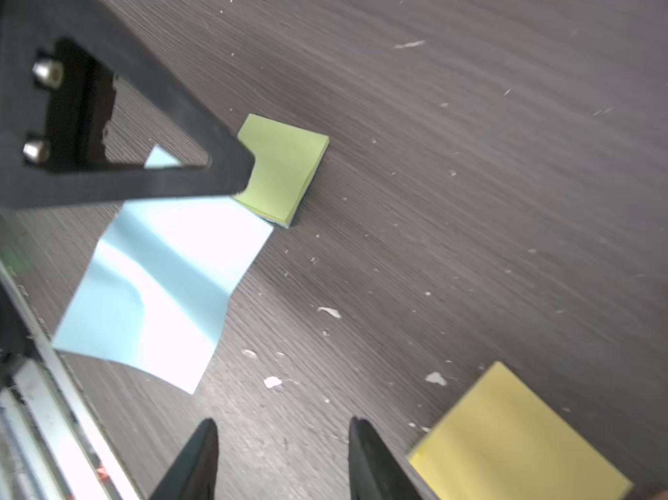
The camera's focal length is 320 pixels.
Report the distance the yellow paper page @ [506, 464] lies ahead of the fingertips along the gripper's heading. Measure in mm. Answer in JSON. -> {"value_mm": 46}
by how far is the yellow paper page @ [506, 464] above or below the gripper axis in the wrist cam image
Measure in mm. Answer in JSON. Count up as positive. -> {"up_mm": -86}
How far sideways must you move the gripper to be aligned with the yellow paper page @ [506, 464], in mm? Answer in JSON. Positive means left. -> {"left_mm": -116}
